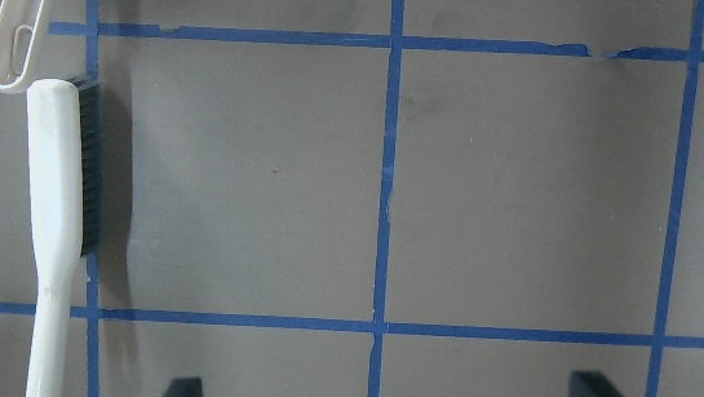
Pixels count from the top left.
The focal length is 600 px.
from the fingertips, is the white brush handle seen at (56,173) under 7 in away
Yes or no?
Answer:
No
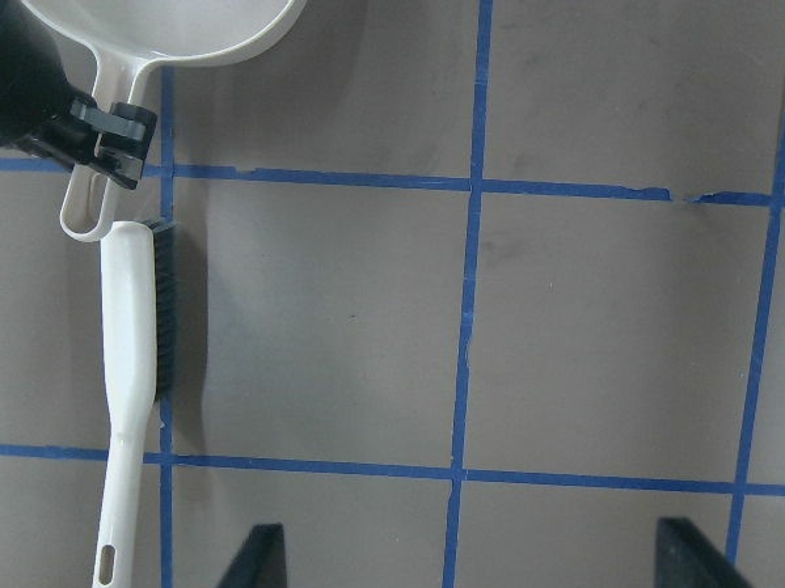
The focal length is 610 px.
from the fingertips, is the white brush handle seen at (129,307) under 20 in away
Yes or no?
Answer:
Yes
